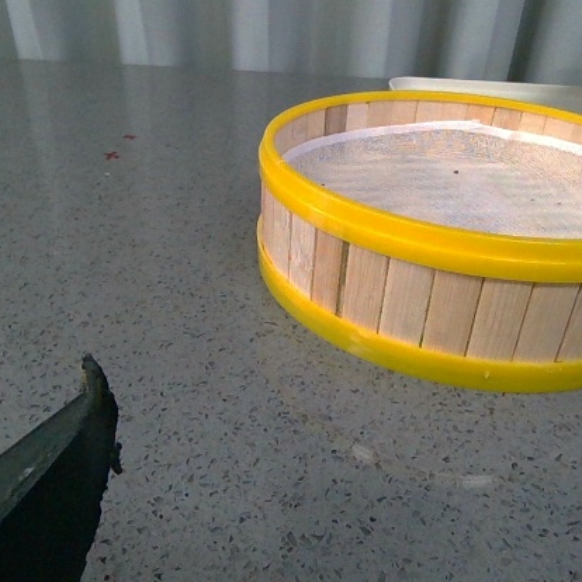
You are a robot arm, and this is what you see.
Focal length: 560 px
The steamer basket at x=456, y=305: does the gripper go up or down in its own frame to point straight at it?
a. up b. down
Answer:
b.
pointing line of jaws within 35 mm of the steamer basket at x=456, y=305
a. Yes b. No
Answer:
b.
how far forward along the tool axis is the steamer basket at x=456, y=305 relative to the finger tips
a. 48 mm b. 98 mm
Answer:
b.
